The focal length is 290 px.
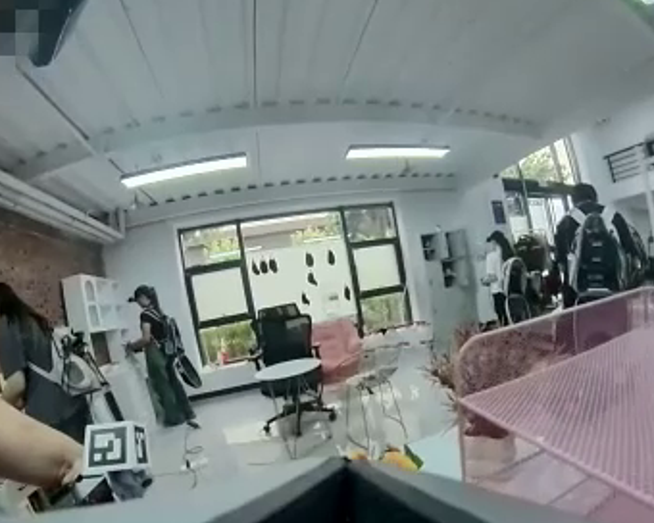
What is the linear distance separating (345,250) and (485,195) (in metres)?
2.858

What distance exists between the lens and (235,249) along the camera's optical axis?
4544 mm

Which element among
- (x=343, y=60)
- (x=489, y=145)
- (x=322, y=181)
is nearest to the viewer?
(x=343, y=60)

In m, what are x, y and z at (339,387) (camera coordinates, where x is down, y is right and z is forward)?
(1.417, 0.127, 3.071)

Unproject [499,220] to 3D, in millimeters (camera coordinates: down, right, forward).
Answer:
(-835, 3031, 4748)

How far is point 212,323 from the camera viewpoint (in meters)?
4.326

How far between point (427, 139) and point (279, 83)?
2.080 meters

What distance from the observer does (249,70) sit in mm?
2095

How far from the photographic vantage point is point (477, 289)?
432.9 centimetres

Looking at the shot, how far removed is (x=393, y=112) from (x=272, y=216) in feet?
8.305

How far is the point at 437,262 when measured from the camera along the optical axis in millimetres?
4340

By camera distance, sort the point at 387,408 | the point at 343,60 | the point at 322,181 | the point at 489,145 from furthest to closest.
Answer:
the point at 322,181
the point at 489,145
the point at 387,408
the point at 343,60

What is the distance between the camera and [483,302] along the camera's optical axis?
14.064 ft

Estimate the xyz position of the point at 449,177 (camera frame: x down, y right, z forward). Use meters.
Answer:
(-1.552, 2.134, 4.968)

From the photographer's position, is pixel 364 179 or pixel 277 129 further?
pixel 364 179

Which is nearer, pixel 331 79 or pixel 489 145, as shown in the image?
pixel 331 79

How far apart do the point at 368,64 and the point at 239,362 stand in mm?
4056

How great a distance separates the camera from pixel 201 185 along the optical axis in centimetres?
392.0

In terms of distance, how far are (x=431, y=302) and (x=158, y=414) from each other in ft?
13.685

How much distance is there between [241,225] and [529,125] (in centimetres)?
429.0

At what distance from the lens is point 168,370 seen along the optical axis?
10.207 ft

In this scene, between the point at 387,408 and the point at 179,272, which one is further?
the point at 179,272

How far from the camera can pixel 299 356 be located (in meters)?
2.846
